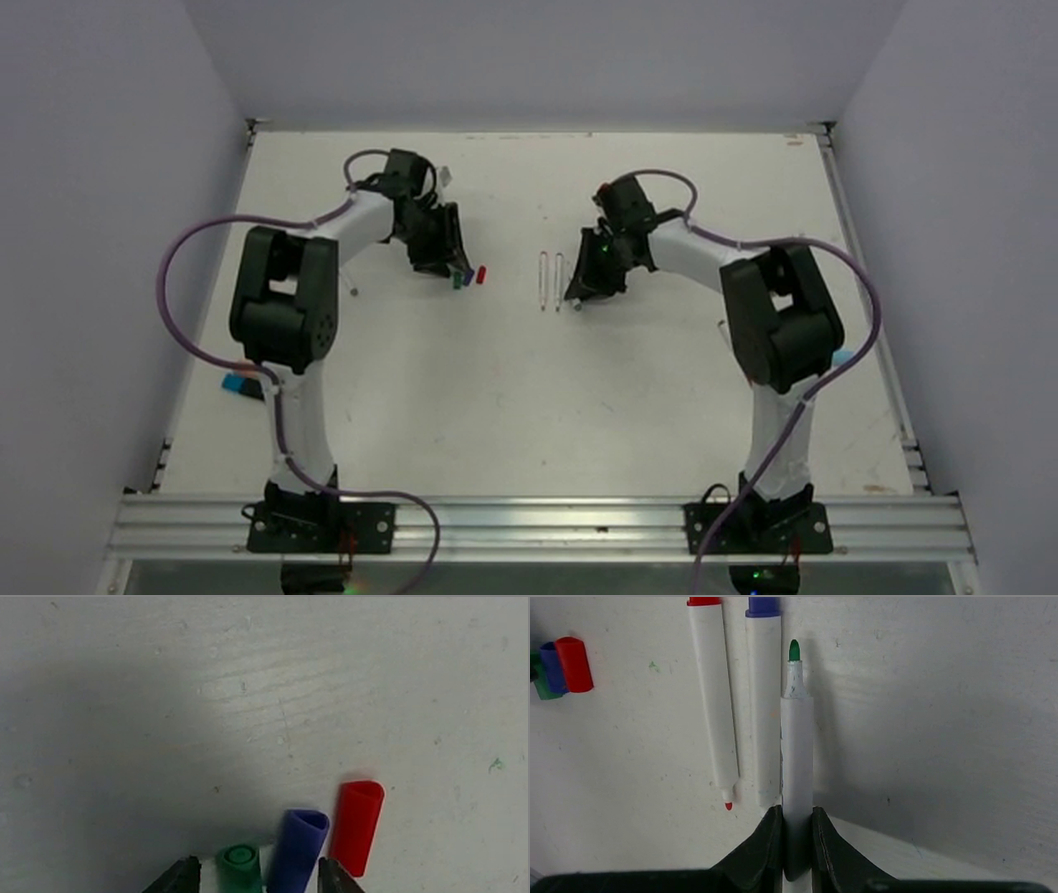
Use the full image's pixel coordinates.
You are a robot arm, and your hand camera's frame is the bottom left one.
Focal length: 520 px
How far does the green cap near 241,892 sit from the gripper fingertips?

12 millimetres

